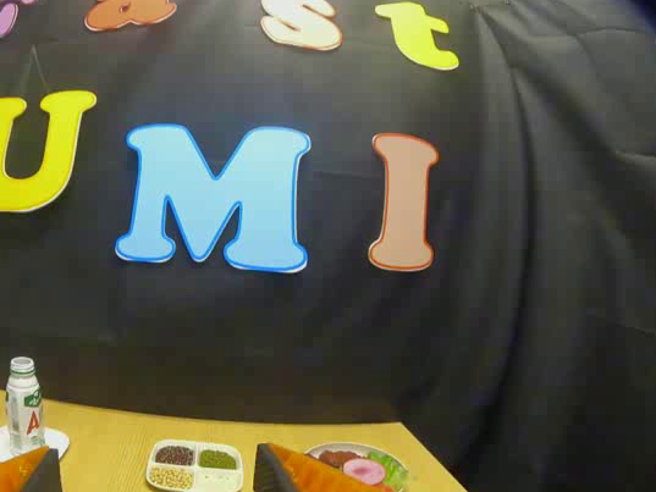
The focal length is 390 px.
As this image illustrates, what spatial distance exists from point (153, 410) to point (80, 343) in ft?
0.68

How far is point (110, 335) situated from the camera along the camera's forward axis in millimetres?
603

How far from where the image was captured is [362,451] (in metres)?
0.63

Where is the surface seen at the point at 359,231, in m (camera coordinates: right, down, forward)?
(0.060, -0.031, 0.726)

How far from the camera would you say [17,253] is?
547 millimetres

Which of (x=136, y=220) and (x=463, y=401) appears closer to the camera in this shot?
(x=136, y=220)

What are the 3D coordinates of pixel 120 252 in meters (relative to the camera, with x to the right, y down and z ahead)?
(-0.350, 0.008, 0.603)

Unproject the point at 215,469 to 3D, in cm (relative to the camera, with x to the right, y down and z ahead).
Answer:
(-14.1, 39.4, 49.9)

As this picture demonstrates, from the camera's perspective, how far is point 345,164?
715 millimetres

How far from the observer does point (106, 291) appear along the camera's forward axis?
0.60 meters

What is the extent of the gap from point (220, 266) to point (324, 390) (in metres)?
0.34

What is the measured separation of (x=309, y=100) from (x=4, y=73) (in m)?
0.62

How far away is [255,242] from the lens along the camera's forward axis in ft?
2.19

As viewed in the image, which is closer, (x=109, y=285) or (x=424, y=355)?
(x=109, y=285)

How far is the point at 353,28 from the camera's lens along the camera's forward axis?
0.73 metres

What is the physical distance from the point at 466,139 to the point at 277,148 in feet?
1.40

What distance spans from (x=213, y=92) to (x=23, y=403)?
67.2cm

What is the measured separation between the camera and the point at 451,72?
79.2 centimetres

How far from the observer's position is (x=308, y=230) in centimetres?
69.8

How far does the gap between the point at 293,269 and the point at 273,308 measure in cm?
8.7
